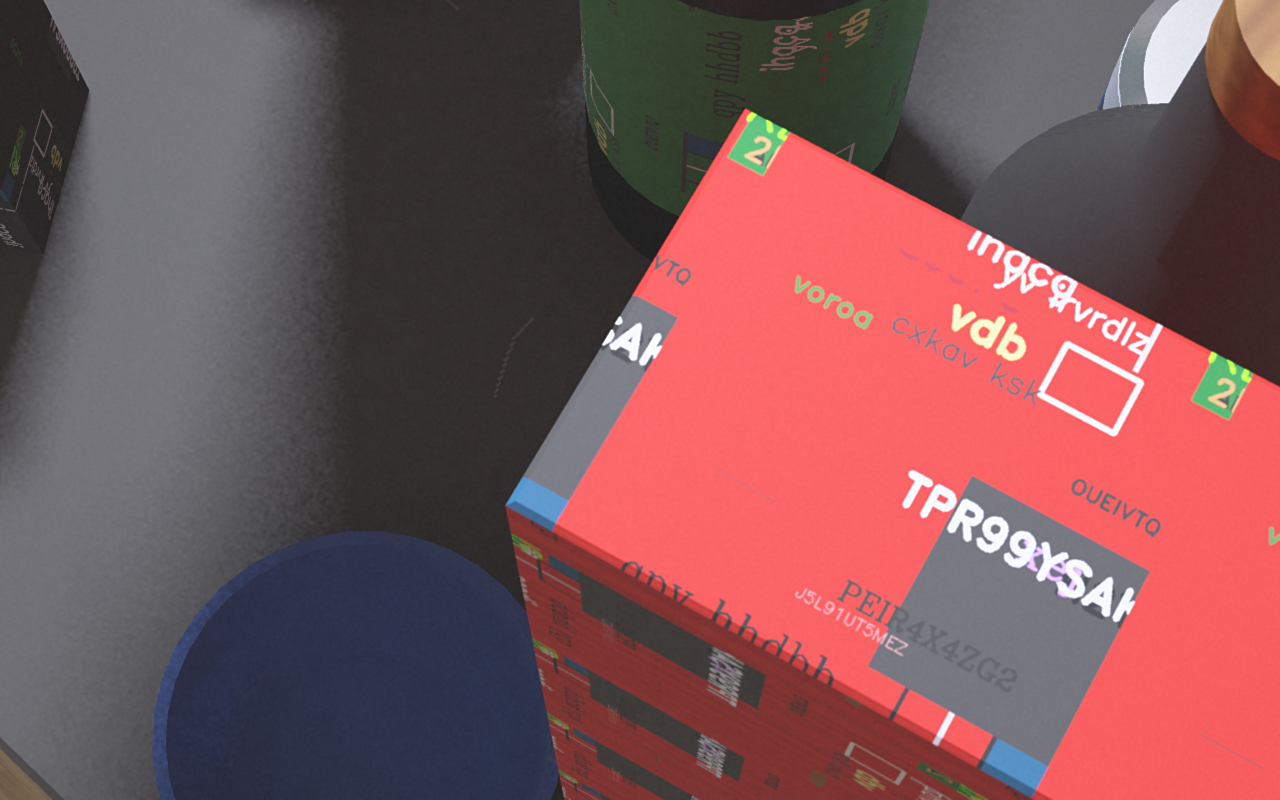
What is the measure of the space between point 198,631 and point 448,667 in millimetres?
61

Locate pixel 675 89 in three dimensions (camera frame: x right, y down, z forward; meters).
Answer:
(0.007, -0.064, 0.513)

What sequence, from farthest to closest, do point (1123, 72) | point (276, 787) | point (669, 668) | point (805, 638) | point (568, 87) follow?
point (568, 87)
point (276, 787)
point (1123, 72)
point (669, 668)
point (805, 638)

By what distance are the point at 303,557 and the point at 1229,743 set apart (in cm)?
33.7

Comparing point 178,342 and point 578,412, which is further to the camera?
point 178,342

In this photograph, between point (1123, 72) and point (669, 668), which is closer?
point (669, 668)

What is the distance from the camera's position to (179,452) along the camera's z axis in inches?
23.74

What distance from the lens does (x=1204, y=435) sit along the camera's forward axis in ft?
0.87

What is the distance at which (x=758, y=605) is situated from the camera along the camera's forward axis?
0.26 metres

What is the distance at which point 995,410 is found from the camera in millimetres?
265

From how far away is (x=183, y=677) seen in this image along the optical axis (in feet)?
1.82

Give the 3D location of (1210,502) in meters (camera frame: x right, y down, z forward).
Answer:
(0.060, 0.011, 0.262)

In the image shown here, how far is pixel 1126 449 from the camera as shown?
0.865ft

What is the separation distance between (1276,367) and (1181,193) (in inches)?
1.75

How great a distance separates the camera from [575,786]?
1.460 feet

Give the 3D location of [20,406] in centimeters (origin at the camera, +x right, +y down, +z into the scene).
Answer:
(-15.1, 0.2, 60.6)

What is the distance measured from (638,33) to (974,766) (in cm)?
27.1

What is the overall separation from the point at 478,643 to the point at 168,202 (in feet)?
0.46

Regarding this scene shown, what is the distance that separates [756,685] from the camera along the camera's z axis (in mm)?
277

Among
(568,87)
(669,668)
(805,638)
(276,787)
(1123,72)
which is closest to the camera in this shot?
(805,638)

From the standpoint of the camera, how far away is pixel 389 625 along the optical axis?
1.911 ft
